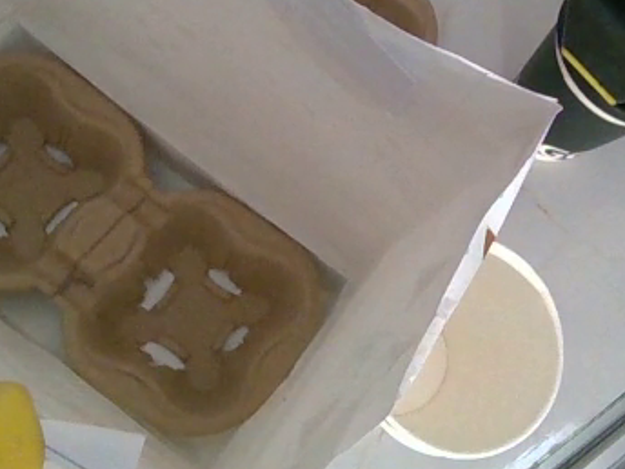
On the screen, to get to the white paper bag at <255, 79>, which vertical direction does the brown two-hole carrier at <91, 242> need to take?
up
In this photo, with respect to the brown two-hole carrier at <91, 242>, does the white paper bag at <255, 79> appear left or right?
right
